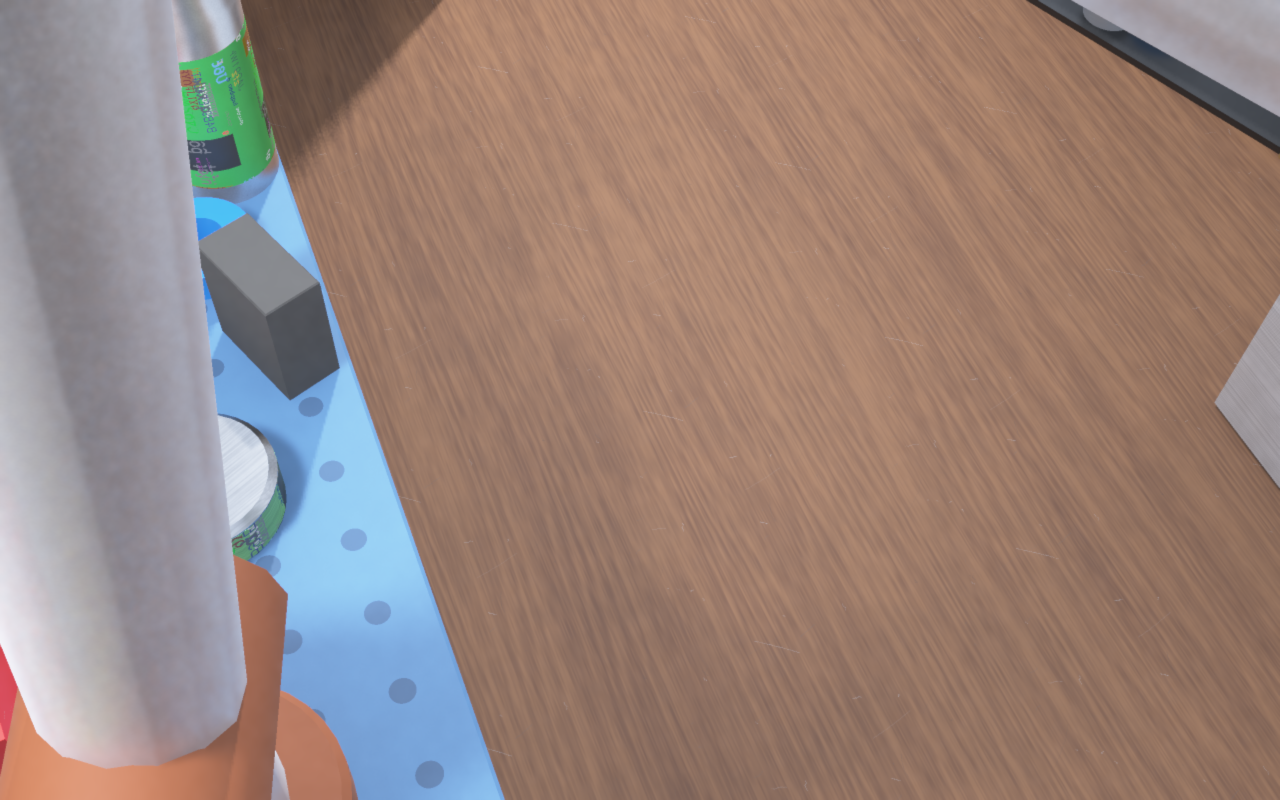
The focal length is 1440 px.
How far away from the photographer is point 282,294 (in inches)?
29.91

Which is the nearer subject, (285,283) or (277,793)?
(277,793)

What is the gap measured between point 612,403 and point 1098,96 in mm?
802

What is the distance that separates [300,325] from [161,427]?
0.42 metres

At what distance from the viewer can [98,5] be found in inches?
10.23

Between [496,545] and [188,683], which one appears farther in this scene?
[496,545]

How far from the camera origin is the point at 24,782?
0.51 meters

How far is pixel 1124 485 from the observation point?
1.52 m

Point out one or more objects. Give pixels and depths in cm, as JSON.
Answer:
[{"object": "box", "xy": [268, 305], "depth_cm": 75.5}]

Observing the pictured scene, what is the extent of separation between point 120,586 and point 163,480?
0.04 m

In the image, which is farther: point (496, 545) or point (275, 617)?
point (496, 545)

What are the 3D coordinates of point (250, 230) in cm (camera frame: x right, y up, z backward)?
(-21.2, 9.2, -78.5)

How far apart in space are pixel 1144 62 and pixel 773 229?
0.59 metres

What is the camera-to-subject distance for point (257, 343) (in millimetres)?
796

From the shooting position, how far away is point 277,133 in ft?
5.87

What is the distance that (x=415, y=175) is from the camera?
1.75m

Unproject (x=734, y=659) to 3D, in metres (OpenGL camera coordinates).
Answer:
(0.091, -0.250, -1.391)

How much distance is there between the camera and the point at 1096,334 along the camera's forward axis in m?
1.64
